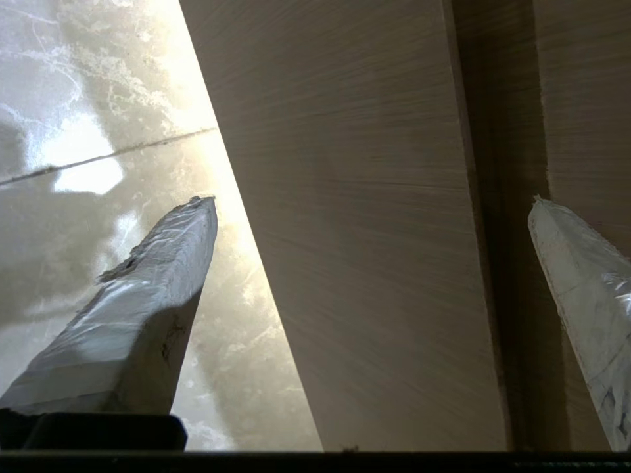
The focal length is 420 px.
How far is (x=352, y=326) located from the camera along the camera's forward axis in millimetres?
295

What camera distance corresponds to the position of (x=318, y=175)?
25.8cm

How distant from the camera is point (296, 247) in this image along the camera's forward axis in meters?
0.323

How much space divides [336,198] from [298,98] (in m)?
0.062

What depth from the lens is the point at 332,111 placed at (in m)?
0.223

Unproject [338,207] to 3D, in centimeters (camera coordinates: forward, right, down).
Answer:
(25.1, 1.4, -1.7)

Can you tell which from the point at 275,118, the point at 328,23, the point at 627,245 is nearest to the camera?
the point at 627,245

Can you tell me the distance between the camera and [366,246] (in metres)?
0.243

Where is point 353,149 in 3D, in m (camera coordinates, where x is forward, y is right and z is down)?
(0.220, 0.020, -0.045)

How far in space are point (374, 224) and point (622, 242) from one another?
0.122m

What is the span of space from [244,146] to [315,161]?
0.331 feet

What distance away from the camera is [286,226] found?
325mm

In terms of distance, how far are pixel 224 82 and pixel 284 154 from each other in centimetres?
8.5

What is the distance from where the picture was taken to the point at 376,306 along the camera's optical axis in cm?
25.8

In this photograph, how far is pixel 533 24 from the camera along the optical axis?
0.123 meters

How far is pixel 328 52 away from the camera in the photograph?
0.680 ft

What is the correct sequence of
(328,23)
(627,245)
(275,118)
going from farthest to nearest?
(275,118) → (328,23) → (627,245)

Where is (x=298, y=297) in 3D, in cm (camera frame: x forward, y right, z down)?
(35.6, -1.3, 5.1)

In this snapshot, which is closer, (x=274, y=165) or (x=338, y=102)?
(x=338, y=102)

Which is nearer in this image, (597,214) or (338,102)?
(597,214)

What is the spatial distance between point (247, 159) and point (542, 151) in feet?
0.800

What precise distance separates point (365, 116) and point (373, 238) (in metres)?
0.067
